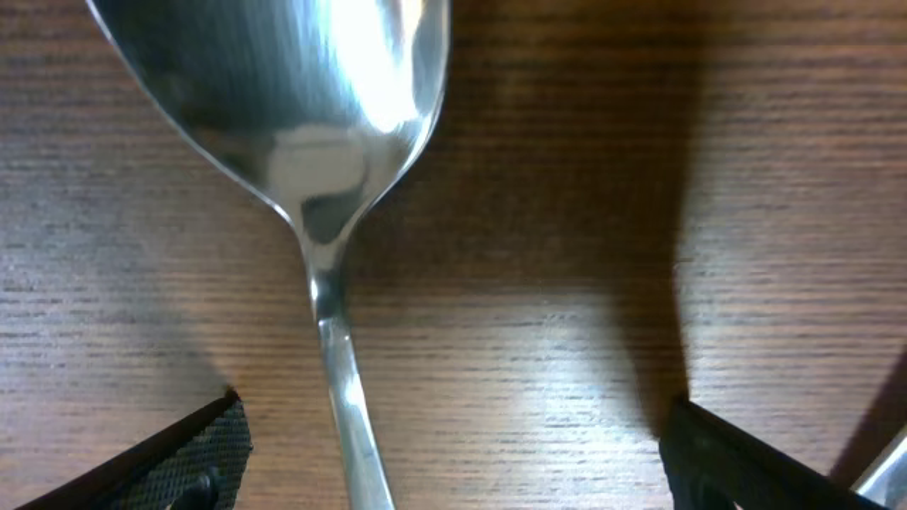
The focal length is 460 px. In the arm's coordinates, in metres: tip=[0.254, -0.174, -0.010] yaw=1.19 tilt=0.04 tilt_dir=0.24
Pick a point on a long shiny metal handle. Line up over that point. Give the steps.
Long shiny metal handle: at (366, 480)
Spot straight below the gripper: (448, 418)
Offset right in the picture: about -0.019 m
Offset up in the picture: about -0.020 m
Picture right, in the arm's axes = (cos(yaw), sin(yaw)) = (cos(1.19), sin(1.19)) = (0.372, 0.928)
Picture up, in the arm's axes = (-sin(yaw), cos(yaw)) = (-0.928, 0.372)
Move = offset right * picture right + offset up * picture up = -0.019 * (0.372, 0.928) + (-0.020) * (-0.928, 0.372) = (0.011, -0.025) m
Target = tip + move = (0.254, -0.174) + (0.011, -0.025) = (0.265, -0.199) m
Length of the move = sqrt(0.011^2 + (-0.025)^2) = 0.027 m
Lined up to begin with (within 0.02 m)? 0.027 >= 0.02, so no
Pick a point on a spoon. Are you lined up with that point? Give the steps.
Spoon: at (294, 84)
Spot straight below the gripper: (448, 418)
Offset right in the picture: about -0.021 m
Offset up in the picture: about 0.066 m
Picture right, in the arm's axes = (cos(yaw), sin(yaw)) = (cos(1.19), sin(1.19)) = (0.372, 0.928)
Picture up, in the arm's axes = (-sin(yaw), cos(yaw)) = (-0.928, 0.372)
Move = offset right * picture right + offset up * picture up = -0.021 * (0.372, 0.928) + 0.066 * (-0.928, 0.372) = (-0.069, 0.005) m
Target = tip + move = (0.254, -0.174) + (-0.069, 0.005) = (0.185, -0.169) m
Length of the move = sqrt((-0.069)^2 + 0.005^2) = 0.069 m
Lined up (within 0.02 m)? 0.069 >= 0.02, so no
